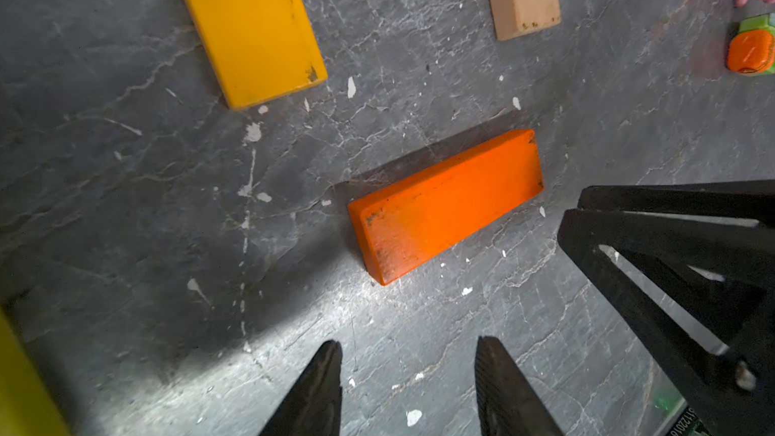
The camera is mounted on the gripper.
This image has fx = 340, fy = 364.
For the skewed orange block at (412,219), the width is 30 mm.
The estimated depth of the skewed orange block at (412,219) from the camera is 122 mm.
